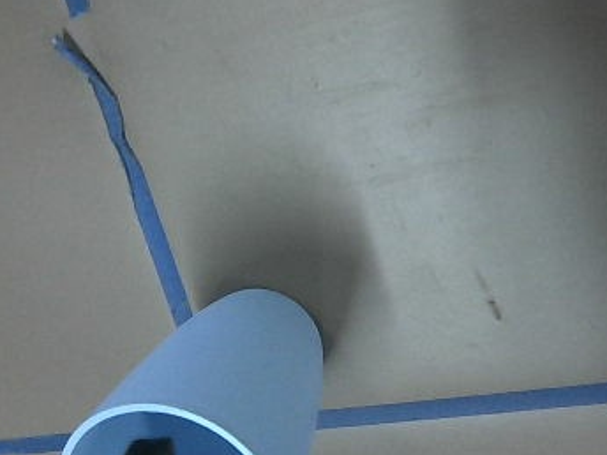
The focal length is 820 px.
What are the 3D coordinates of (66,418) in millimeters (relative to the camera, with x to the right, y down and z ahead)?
(-112, 90, 406)

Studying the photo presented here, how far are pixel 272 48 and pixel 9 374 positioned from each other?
212mm

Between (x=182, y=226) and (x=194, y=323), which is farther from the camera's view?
(x=182, y=226)

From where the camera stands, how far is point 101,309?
0.373 m

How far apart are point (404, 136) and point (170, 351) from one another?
11.4 cm

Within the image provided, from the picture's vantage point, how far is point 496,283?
317 mm

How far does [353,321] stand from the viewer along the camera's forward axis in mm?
341

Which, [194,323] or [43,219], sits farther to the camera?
[43,219]

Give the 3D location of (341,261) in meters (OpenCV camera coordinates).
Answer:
(0.015, 0.014, 0.331)

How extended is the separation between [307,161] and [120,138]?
7.8cm

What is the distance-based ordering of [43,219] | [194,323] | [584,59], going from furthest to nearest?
[43,219], [194,323], [584,59]

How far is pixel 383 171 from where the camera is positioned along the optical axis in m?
0.310

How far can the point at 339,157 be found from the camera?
0.312 m

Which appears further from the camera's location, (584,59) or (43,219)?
(43,219)

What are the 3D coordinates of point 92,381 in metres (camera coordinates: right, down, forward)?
(-0.097, 0.071, 0.392)

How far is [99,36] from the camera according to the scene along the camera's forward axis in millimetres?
317

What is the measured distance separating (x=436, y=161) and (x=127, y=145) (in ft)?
0.409

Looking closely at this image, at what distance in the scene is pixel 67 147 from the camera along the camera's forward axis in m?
0.341

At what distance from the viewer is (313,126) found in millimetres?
309

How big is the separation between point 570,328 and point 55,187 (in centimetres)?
21.9

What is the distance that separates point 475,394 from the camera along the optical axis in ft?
1.118

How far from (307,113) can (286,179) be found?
0.095 ft

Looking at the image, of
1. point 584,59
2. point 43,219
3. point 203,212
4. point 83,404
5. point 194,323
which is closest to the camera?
point 584,59
